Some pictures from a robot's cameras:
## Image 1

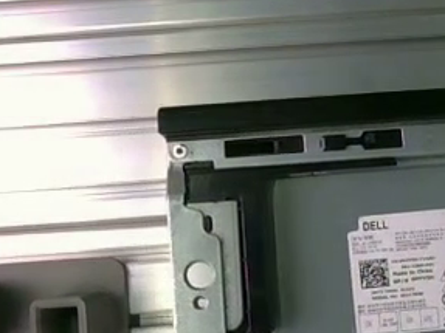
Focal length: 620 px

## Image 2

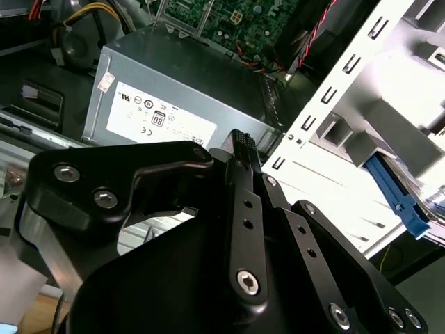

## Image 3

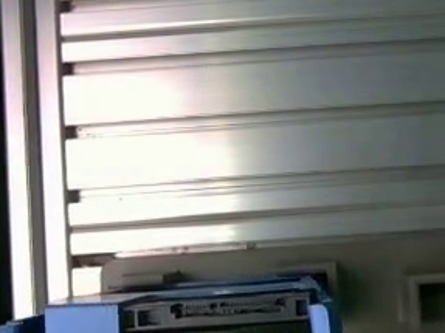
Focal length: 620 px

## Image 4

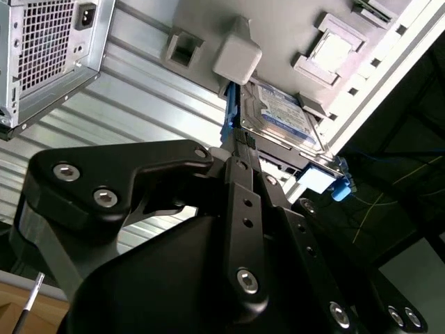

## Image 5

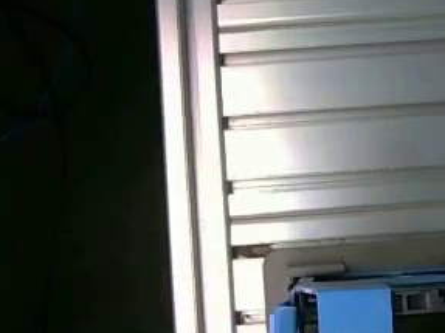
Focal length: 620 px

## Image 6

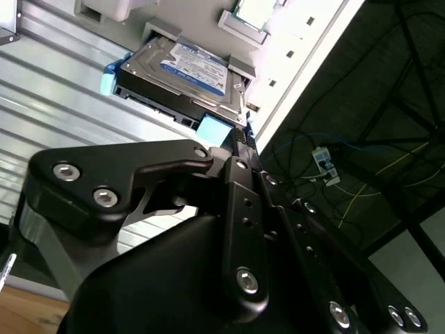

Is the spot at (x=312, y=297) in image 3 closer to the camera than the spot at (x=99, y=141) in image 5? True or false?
True.
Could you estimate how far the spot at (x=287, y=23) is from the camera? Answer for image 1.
38 centimeters.
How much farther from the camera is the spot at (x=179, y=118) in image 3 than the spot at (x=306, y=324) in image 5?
18 centimeters.
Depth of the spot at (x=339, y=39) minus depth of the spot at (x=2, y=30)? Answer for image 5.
-91 centimeters.
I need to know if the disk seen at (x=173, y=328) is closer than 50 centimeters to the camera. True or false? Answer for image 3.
True.
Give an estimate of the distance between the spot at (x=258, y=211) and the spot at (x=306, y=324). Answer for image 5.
16 centimeters.
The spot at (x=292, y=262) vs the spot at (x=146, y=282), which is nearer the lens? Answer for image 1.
The spot at (x=292, y=262).
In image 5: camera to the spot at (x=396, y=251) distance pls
35 centimeters.
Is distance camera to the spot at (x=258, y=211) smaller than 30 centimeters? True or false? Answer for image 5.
False.
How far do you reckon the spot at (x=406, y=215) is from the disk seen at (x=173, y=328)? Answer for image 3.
19 centimeters.
